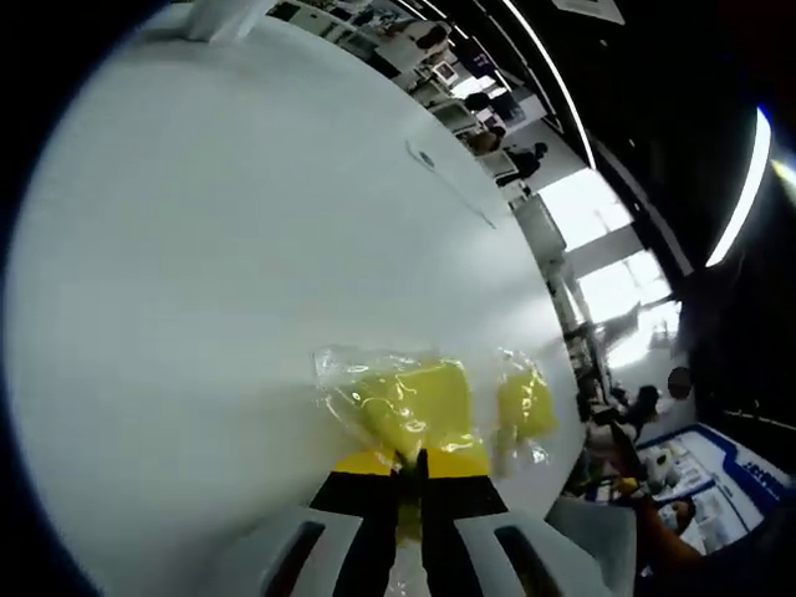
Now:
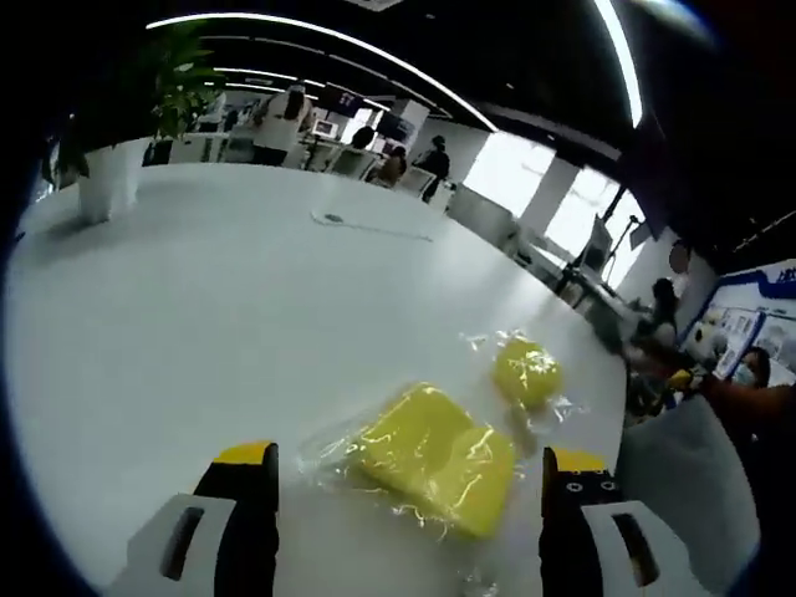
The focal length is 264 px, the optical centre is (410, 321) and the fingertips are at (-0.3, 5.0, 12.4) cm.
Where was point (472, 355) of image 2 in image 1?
[493, 362]
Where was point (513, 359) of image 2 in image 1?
[527, 388]
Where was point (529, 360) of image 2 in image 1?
[536, 396]
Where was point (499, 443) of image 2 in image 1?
[480, 454]
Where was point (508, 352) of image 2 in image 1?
[522, 378]
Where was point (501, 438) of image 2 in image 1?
[483, 451]
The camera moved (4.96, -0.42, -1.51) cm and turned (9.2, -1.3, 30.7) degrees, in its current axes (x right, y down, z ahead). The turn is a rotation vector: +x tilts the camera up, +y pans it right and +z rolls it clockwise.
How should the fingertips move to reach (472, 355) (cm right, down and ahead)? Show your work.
In image 1: (493, 362)
Lens distortion: small
With the camera's turn undone = (493, 362) rotated by (-9.2, 1.3, -30.7) degrees = (522, 353)
Shift in x = 522 - 472 = 50 px
Pixels from centre = 522 - 410 = 112 px
Depth = (focal length * move right - pixels from centre * move ahead) / shift = (264 * 4.96 - 112 * (-1.51)) / 50 = (1309.44 - (-169.12)) / 50 = 1478.56 / 50 = 29.6 cm
Right of the camera = (x - centre x) * depth / focal length = (472 - 410) * 29.6 / 264 = 7.0 cm
Down from the camera = (y - centre y) * depth / focal length = (355 - 321) * 29.6 / 264 = 3.8 cm
From the fingertips = (right, down, depth) - fingertips = (7.0, 3.8, 29.6) - (-0.3, 5.0, 12.4) = (7.3, -1.2, 17.2) cm
Between the fingers? no
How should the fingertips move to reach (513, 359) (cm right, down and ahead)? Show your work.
In image 1: (527, 388)
Lens distortion: too large to triangulate
Depth ~ 25.4 cm
Right of the camera ~ 10.5 cm
Down from the camera ~ 3.9 cm
From the fingertips = (right, down, depth) - fingertips = (10.5, 3.9, 25.4) - (-0.3, 5.0, 12.4) = (10.8, -1.1, 13.0) cm
Between the fingers? no
